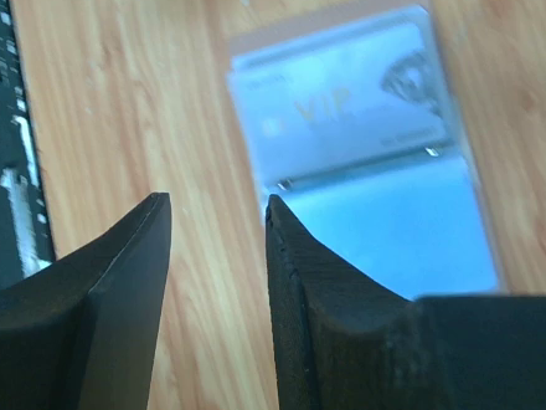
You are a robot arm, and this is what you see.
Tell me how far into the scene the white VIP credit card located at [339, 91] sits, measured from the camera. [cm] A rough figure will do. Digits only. 25
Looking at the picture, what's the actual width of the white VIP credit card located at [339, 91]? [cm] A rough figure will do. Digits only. 7
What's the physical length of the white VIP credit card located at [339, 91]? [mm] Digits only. 94
